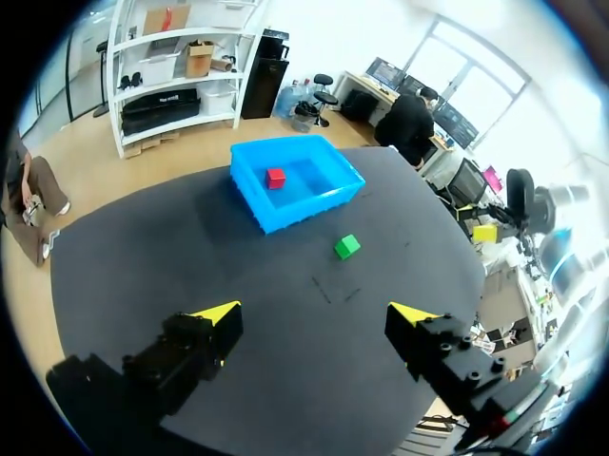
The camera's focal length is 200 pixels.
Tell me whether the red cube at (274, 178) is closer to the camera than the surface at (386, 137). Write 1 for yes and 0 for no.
1

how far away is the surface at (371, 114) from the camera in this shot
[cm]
From where the picture was taken, the surface at (371, 114) is about 267.8 centimetres away.

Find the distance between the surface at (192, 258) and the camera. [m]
Measured from the camera, the surface at (192, 258) is 0.257 metres away.

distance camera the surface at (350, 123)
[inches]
Looking through the camera, the surface at (350, 123) is about 100.2 inches away.

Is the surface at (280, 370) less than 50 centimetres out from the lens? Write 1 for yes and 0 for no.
1

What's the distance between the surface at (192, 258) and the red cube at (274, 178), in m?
The red cube at (274, 178) lies at a distance from the surface at (192, 258) of about 0.205 metres.

